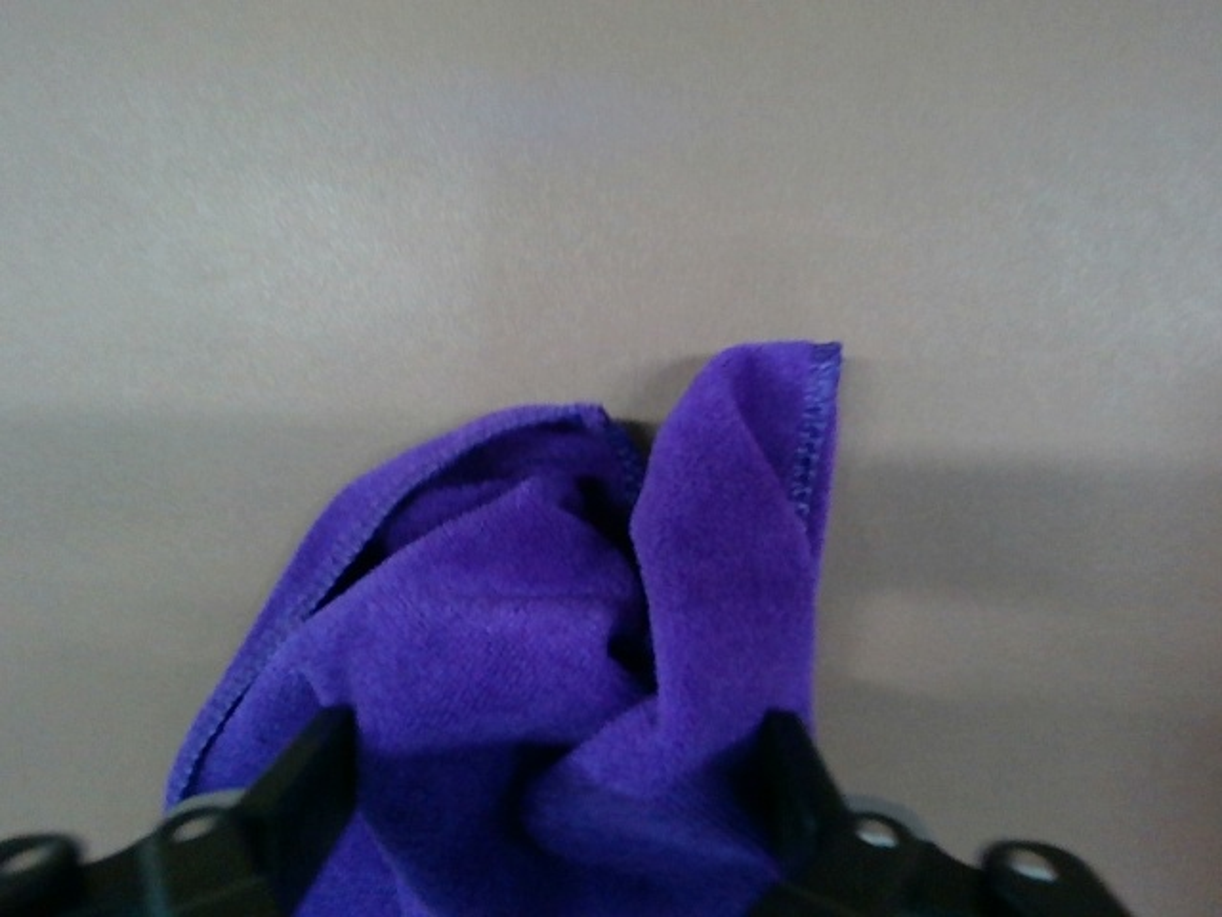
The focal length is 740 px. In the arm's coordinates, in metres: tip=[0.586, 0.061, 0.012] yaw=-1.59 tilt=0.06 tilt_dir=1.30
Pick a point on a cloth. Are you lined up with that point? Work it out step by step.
Cloth: pixel (571, 575)
Where the gripper would land: (567, 730)
Offset right in the image ≈ 0.003 m
Offset up in the image ≈ 0.039 m
Image right, in the arm's axes = (cos(yaw), sin(yaw)) = (cos(-1.59), sin(-1.59)) = (-0.019, -1.000)
Image up, in the arm's axes = (-sin(yaw), cos(yaw)) = (1.000, -0.019)
Move = offset right × image right + offset up × image up = 0.003 × (-0.019, -1.000) + 0.039 × (1.000, -0.019) = (0.039, -0.004) m
Target = tip + move = (0.586, 0.061) + (0.039, -0.004) = (0.625, 0.057) m
Length of the move = √(0.039² + (-0.004)²) = 0.039 m
Lined up (within 0.02 m)? 0.039 ≥ 0.02, so no
